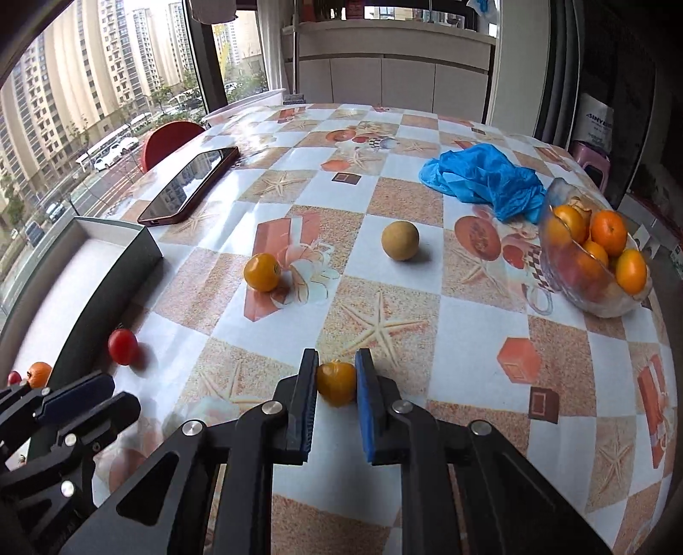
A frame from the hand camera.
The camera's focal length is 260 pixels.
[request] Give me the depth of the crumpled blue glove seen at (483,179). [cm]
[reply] 19.3 centimeters.
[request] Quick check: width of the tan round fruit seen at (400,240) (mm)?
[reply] 25 millimeters.
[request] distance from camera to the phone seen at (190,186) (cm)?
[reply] 25.3 centimeters.
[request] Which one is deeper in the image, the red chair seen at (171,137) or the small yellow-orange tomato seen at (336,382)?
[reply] The red chair.
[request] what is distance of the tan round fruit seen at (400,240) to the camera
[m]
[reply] 0.157 meters.
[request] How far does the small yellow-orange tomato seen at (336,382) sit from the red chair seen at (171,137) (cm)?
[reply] 103.0 centimeters.
